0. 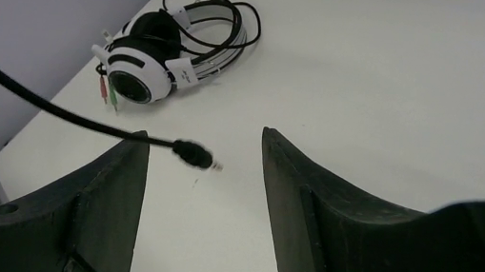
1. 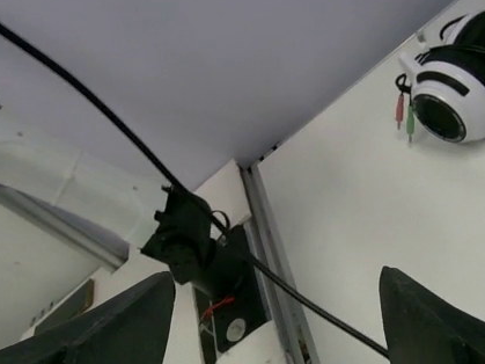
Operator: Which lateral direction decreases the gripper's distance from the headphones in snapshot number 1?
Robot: Right
